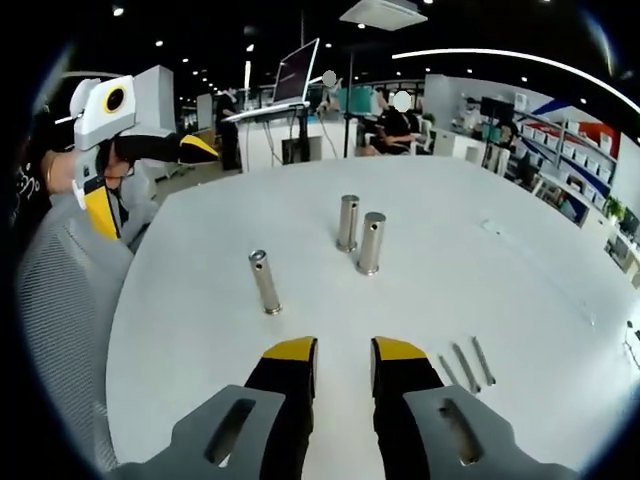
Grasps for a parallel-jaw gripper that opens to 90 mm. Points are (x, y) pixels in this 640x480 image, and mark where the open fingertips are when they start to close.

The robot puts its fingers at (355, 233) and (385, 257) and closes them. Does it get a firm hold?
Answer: Yes

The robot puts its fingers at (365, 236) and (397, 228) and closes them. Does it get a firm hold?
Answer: No

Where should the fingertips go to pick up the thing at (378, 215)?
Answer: [[351, 240], [391, 246]]

